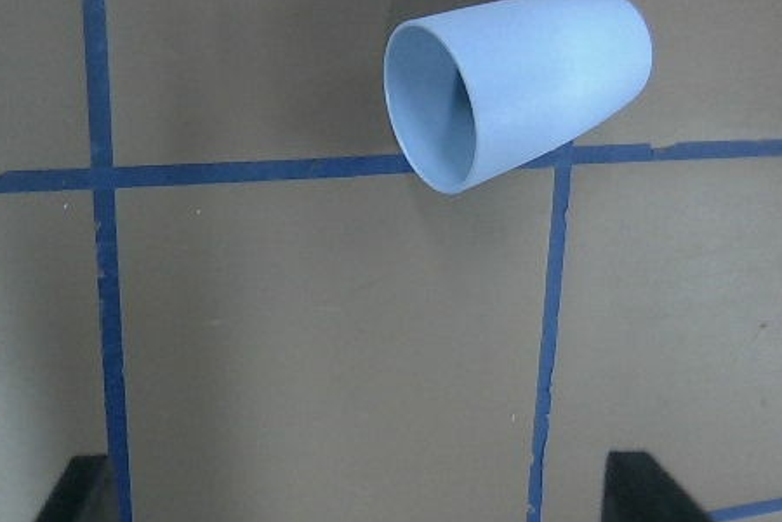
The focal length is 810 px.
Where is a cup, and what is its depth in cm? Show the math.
Position in the image: (496, 84)
Edge pixels: (389, 116), (650, 57)
Span in the image = √((650 − 389)² + (116 − 57)²) = 268 px
Actual span ≈ 12.0 cm
Distance = focal length × actual span ÷ span in the image = 810 × 12.0 ÷ 268 = 36.3 cm
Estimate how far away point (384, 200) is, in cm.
41.2
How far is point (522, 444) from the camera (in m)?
0.473
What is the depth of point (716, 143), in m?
0.459
